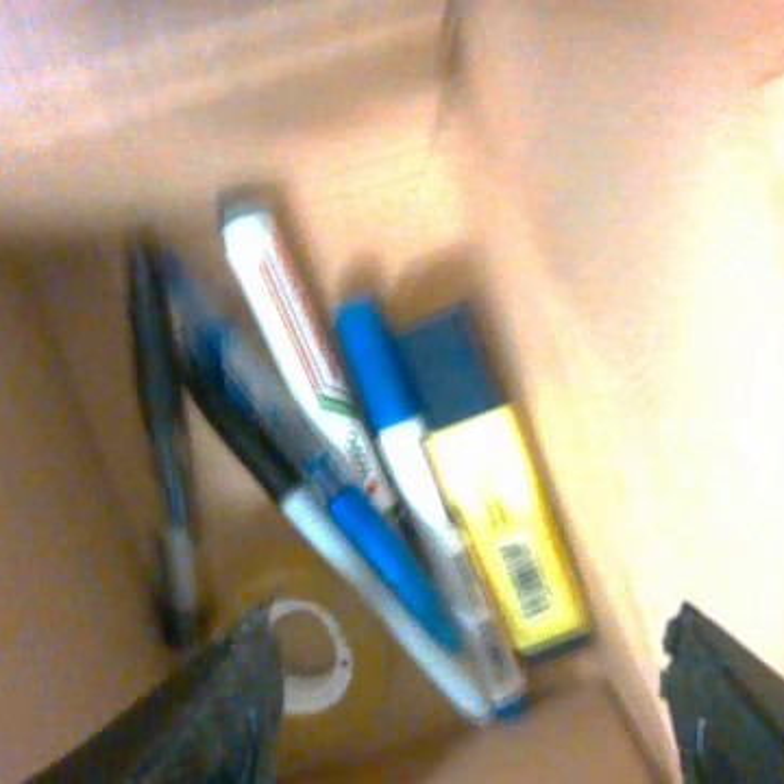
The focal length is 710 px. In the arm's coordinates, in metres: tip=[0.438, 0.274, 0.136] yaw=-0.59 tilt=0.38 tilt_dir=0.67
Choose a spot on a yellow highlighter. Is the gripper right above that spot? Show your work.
Yellow highlighter: pixel (482, 467)
Going straight down, the gripper lands at: (434, 479)
Error right in the image ≈ 0.014 m
Error up in the image ≈ 0.003 m
Image right, in the arm's axes = (cos(yaw), sin(yaw)) = (cos(-0.59), sin(-0.59)) = (0.831, -0.556)
Image up, in the arm's axes = (-sin(yaw), cos(yaw)) = (0.556, 0.831)
Move = error right × image right + error up × image up = 0.014 × (0.831, -0.556) + 0.003 × (0.556, 0.831) = (0.013, -0.005) m
New position = tip + move = (0.438, 0.274) + (0.013, -0.005) = (0.451, 0.269) m
Length of the move = √(0.013² + (-0.005)²) = 0.014 m
Lined up (within 0.02 m)? 0.014 < 0.02, so yes
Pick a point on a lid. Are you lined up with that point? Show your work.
Lid: pixel (438, 345)
Going straight down, the gripper lands at: (434, 479)
Error right in the image ≈ 0.001 m
Error up in the image ≈ 0.039 m
Image right, in the arm's axes = (cos(yaw), sin(yaw)) = (cos(-0.59), sin(-0.59)) = (0.831, -0.556)
Image up, in the arm's axes = (-sin(yaw), cos(yaw)) = (0.556, 0.831)
Move = error right × image right + error up × image up = 0.001 × (0.831, -0.556) + 0.039 × (0.556, 0.831) = (0.023, 0.032) m
New position = tip + move = (0.438, 0.274) + (0.023, 0.032) = (0.461, 0.306) m
Length of the move = √(0.023² + 0.032²) = 0.039 m
Lined up (within 0.02 m)? 0.039 ≥ 0.02, so no
